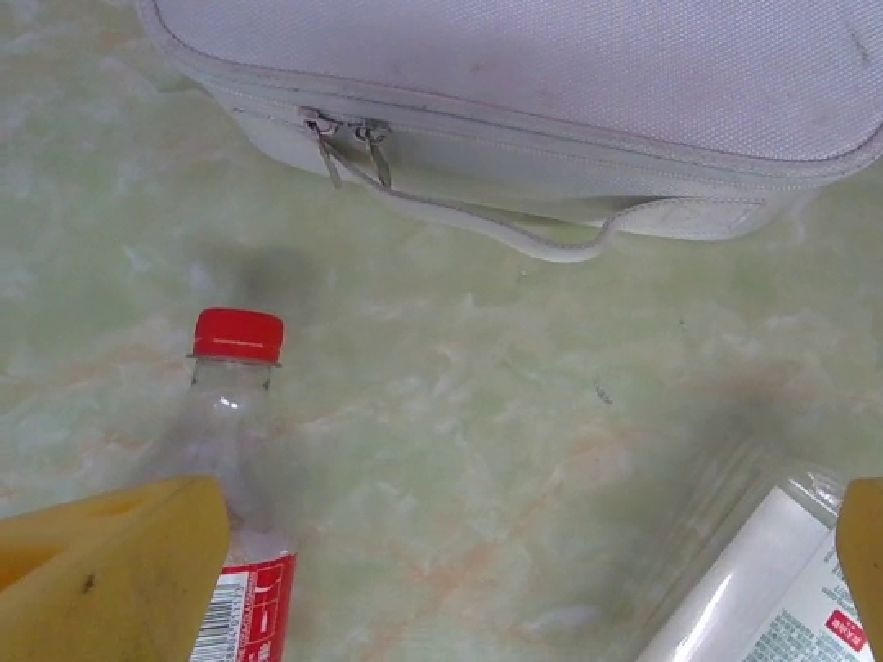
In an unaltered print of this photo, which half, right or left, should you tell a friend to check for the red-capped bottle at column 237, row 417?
Left.
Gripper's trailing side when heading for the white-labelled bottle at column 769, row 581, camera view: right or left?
Left.
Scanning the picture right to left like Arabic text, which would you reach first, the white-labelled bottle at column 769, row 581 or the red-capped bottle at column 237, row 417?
The white-labelled bottle.
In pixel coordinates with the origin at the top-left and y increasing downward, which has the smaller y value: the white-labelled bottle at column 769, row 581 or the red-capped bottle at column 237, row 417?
The red-capped bottle.
